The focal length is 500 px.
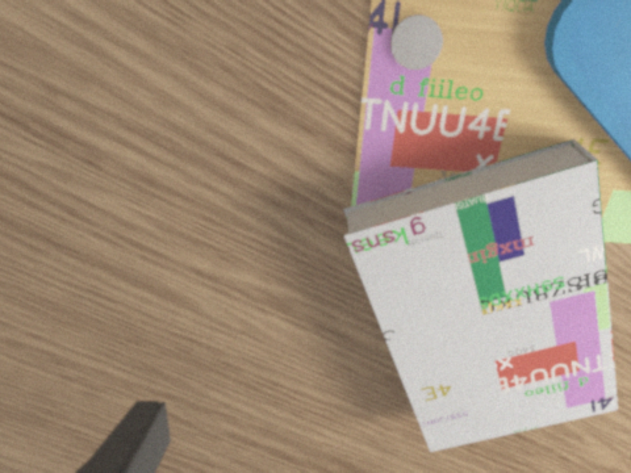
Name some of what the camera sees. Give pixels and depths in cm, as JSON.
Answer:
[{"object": "book", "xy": [493, 294], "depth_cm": 25.7}, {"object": "coin", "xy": [417, 42], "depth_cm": 21.9}]

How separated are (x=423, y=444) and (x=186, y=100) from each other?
0.942ft

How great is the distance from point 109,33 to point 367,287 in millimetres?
166

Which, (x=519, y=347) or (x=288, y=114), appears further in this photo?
(x=519, y=347)

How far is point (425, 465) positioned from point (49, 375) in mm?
272

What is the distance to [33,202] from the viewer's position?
0.272 meters

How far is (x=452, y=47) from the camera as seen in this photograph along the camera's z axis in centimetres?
22.1

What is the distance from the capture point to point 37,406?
0.354 m

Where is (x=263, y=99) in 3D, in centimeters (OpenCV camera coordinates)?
(-2.4, -6.4, 23.8)

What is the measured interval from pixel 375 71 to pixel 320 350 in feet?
0.575

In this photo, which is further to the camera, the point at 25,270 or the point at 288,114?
the point at 25,270

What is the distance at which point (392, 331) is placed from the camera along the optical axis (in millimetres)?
272

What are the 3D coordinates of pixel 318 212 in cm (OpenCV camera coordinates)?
(0.2, -1.3, 26.8)

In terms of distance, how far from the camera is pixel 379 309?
26.4cm

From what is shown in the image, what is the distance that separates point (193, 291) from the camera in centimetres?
29.8

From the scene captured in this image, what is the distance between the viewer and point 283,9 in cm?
21.8

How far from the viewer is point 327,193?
0.860ft
